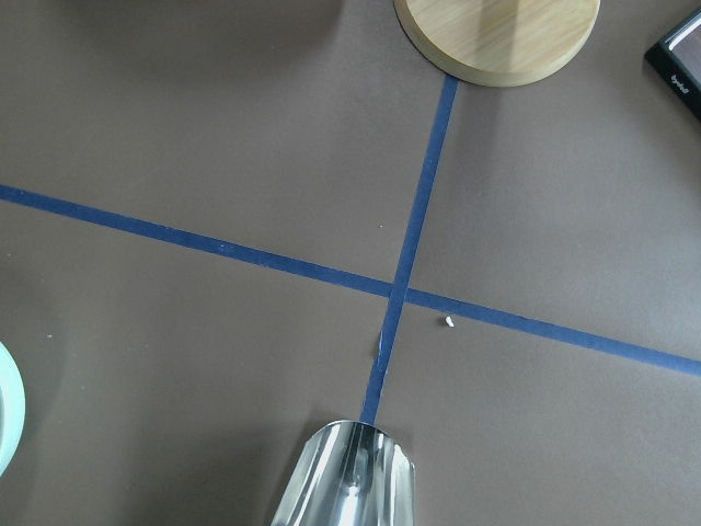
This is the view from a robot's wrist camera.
**Question:** Determine the distance from the surface at 434,123 to the surface at 286,107. (Unit: cm) No need to be exact.
**Answer:** 10 cm

**Question:** Determine the distance from the surface at 187,271 to the surface at 129,288. (Unit: cm) No need to be exact.
**Answer:** 4 cm

**Question:** Determine the distance from the surface at 348,84 to the surface at 444,182. (Unit: cm) No need to be exact.
**Answer:** 10 cm

**Question:** Please verify whether the lens is less than 60 cm from the surface at 348,84. (yes/no)
**Answer:** yes

**Question:** Along the viewing direction, how far away is the surface at 129,288? (Unit: cm) No need to be exact.
**Answer:** 34 cm

**Question:** From this vantage point, how far off is the surface at 286,107? (Unit: cm) No need to be exact.
**Answer:** 35 cm

